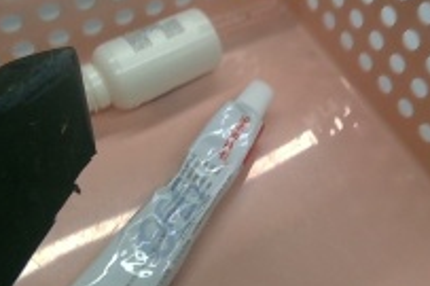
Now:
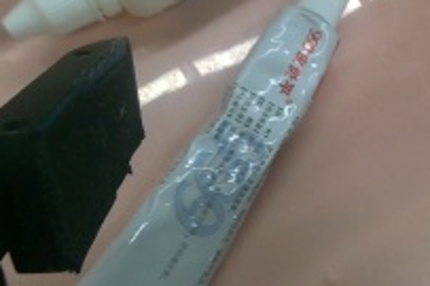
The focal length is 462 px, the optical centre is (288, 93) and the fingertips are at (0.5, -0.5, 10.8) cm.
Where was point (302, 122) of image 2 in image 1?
[236, 181]
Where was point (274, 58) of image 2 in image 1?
[217, 135]
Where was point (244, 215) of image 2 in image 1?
[191, 243]
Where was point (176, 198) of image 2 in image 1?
[140, 231]
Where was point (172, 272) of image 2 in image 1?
[132, 285]
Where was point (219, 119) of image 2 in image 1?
[174, 176]
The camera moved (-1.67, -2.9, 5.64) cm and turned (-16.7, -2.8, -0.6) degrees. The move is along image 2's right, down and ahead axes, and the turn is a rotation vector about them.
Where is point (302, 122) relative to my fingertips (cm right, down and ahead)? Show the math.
In image 1: (236, 181)
Lens distortion: small
Corrected for the turn = (236, 181) rotated by (16.7, 2.8, 0.6) degrees = (259, 45)
Parallax in y = 45 − 122 = -77 px
Pixels from centre = 45 − 93 = -48 px
Depth = (focal length × move down − pixels from centre × move ahead) / parallax = (462 × (-2.9) − (-48) × 5.64) / (-77) = (-1339.8 − (-270.72)) / (-77) = -1069.08 / (-77) = 13.9 cm
Right of the camera = (x − centre x) × depth / focal length = (302 − 288) × 13.9 / 462 = 0.4 cm
Down from the camera = (y − centre y) × depth / focal length = (122 − 93) × 13.9 / 462 = 0.9 cm
From the fingertips = (right, down, depth) − fingertips = (0.4, 0.9, 13.9) − (0.5, -0.5, 10.8) = (-0.1, 1.4, 3.1) cm
Is that point where the fingertips would close? no
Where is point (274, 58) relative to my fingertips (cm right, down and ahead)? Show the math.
In image 1: (217, 135)
Lens distortion: small
Corrected for the turn = (217, 135) rotated by (16.7, 2.8, 0.6) degrees = (239, -2)
Parallax in y = -2 − 58 = -60 px
Pixels from centre = -2 − 93 = -95 px
Depth = (focal length × move down − pixels from centre × move ahead) / parallax = (462 × (-2.9) − (-95) × 5.64) / (-60) = (-1339.8 − (-535.8)) / (-60) = -804 / (-60) = 13.4 cm
Right of the camera = (x − centre x) × depth / focal length = (274 − 288) × 13.4 / 462 = -0.4 cm
Down from the camera = (y − centre y) × depth / focal length = (58 − 93) × 13.4 / 462 = -1.0 cm
From the fingertips = (right, down, depth) − fingertips = (-0.4, -1.0, 13.4) − (0.5, -0.5, 10.8) = (-0.9, -0.5, 2.6) cm
Is that point where the fingertips would close? no
